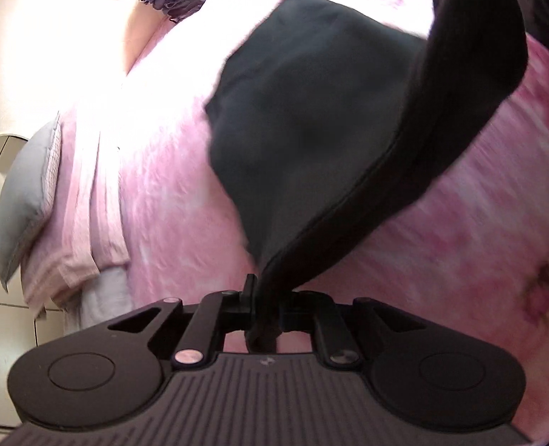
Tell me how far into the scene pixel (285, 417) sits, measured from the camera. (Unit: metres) 0.042 metres.
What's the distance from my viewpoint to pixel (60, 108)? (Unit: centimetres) 53.8 centimetres.
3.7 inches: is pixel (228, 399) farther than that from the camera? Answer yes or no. No.
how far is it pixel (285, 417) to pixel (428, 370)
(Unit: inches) 1.4 inches.
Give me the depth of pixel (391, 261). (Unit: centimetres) 22.0 centimetres.
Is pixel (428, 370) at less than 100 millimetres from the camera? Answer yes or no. Yes.
